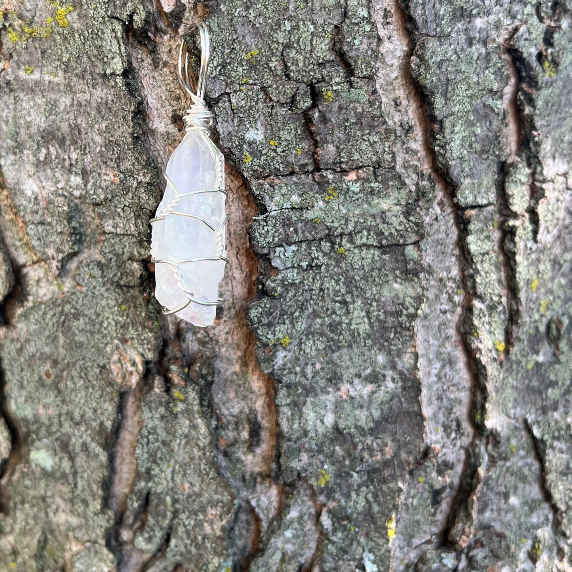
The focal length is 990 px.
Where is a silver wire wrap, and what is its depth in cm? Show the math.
Position in the image: (203, 125)
Edge pixels: (192, 303), (200, 25)
Size in the image = √((200 − 192)² + (303 − 25)²) = 278 px
Physical size ≈ 5.3 cm
Distance = focal length × physical size / size in the image = 990 × 5.3 / 278 = 18.9 cm
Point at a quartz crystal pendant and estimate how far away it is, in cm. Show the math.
Position in the image: (192, 215)
Edge pixels: (189, 321), (200, 26)
Size in the image = √((200 − 189)² + (321 − 26)²) = 295 px
Physical size ≈ 5.8 cm
Distance = focal length × physical size / size in the image = 990 × 5.8 / 295 = 19.5 cm
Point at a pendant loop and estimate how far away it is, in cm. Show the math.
Position in the image: (197, 96)
Edge pixels: (198, 130), (199, 26)
Size in the image = √((199 − 198)² + (130 − 26)²) = 104 px
Physical size ≈ 2.0 cm
Distance = focal length × physical size / size in the image = 990 × 2.0 / 104 = 19.0 cm
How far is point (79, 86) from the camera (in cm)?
19.6
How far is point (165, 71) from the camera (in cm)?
19.5
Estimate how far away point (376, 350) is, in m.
0.199
